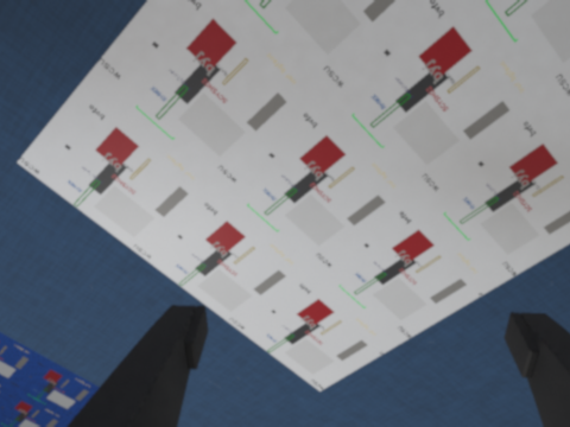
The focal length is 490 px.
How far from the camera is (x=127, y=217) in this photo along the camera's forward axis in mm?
247

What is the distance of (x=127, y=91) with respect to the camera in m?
0.213

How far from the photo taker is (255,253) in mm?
252

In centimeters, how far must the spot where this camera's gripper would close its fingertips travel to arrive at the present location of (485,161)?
12.4

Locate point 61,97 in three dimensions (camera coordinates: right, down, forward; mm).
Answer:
(-97, -50, 218)

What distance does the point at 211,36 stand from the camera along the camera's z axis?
198 millimetres

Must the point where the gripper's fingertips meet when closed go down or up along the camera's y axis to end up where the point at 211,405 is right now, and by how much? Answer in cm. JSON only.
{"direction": "down", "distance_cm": 9.5}

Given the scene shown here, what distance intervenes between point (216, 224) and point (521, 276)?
0.516ft

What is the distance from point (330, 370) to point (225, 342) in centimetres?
6.5

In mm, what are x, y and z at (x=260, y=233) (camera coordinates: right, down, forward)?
(-12, 10, 245)

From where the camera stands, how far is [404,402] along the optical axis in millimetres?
302

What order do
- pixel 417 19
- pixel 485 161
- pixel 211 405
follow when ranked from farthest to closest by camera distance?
pixel 211 405, pixel 485 161, pixel 417 19

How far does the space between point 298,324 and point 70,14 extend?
7.30 inches

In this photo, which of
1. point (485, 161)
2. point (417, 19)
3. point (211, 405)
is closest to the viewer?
point (417, 19)

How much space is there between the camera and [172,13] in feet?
0.640

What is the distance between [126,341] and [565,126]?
0.256 m

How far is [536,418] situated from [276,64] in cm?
26.6

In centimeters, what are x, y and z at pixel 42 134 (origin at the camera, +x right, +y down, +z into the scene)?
(-11.0, -3.6, 22.7)

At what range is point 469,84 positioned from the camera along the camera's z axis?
19.9cm

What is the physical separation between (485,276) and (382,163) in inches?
3.35

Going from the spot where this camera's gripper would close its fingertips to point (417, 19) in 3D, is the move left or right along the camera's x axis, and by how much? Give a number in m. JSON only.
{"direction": "right", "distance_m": 0.033}

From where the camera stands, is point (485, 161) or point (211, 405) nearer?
point (485, 161)

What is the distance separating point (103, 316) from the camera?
0.283m

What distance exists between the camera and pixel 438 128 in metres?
0.210
